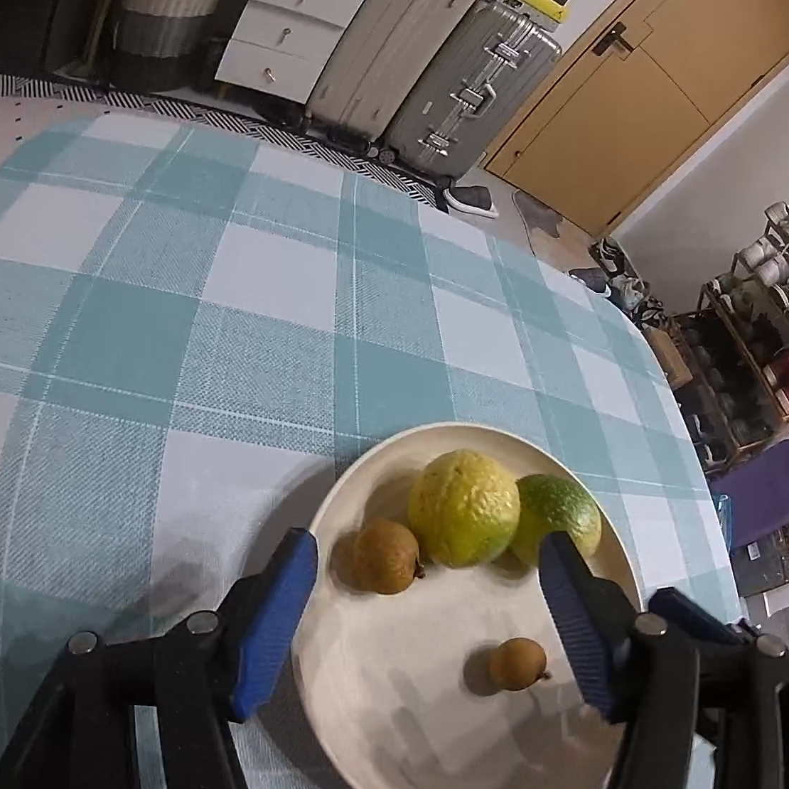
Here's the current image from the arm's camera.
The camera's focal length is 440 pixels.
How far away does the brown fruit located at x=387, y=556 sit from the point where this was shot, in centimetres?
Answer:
15.4 centimetres
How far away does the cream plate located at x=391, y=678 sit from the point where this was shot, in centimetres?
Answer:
15.3 centimetres
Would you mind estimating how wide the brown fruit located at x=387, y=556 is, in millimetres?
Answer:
25 millimetres
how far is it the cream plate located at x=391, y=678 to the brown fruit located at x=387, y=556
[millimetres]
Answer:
53 millimetres
